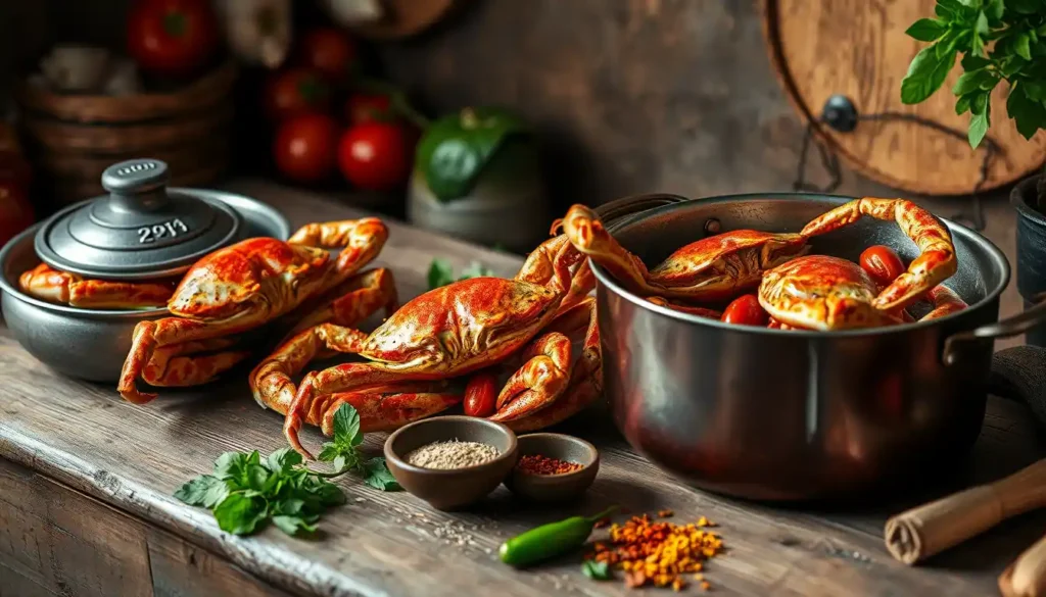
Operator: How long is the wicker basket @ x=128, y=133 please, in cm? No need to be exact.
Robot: 21 centimeters
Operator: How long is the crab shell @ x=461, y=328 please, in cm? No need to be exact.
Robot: 15 centimeters
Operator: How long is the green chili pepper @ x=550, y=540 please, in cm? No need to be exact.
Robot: 8 centimeters
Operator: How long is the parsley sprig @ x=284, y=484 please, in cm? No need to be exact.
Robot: 14 centimeters
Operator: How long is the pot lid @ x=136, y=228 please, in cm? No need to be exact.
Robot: 16 centimeters
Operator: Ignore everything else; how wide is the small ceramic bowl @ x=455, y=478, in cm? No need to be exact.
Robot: 8 centimeters
